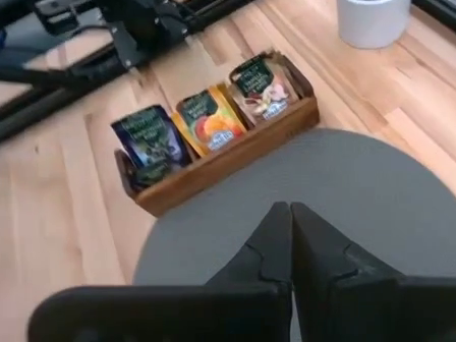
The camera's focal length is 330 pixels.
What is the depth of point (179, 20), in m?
0.55
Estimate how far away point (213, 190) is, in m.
0.42
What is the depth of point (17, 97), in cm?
58.2
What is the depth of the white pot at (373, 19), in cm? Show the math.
True size: about 9.3 cm
Edges: (338, 12), (409, 12)
Apparent size = 409 - 338 = 71 px
Depth = focal length * true size / apparent size = 330 * 9.3 / 71 = 43.2 cm
